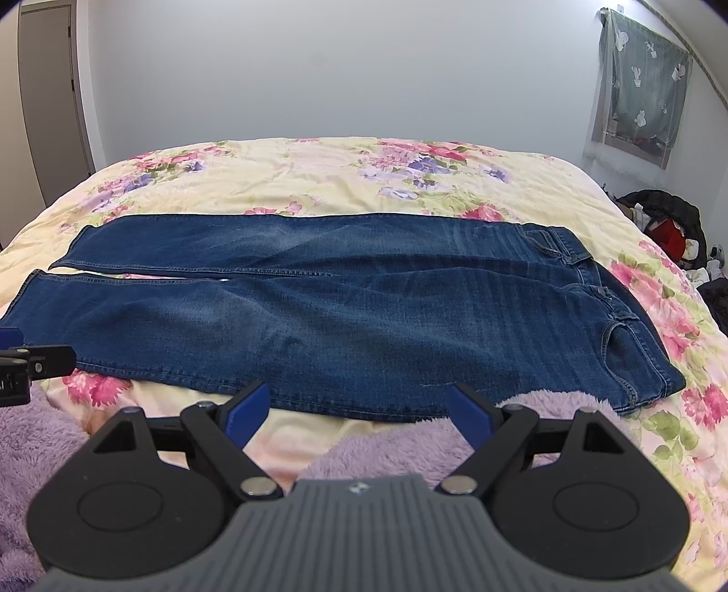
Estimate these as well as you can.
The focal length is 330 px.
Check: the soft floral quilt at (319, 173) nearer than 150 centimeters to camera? Yep.
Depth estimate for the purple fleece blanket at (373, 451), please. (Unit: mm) 219 millimeters.
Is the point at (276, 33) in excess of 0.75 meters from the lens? Yep.
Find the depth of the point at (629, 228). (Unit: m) 0.601 meters.
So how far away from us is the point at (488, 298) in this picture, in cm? 38.7 centimeters.
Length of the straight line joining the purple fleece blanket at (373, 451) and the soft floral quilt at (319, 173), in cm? 68.4 centimeters.
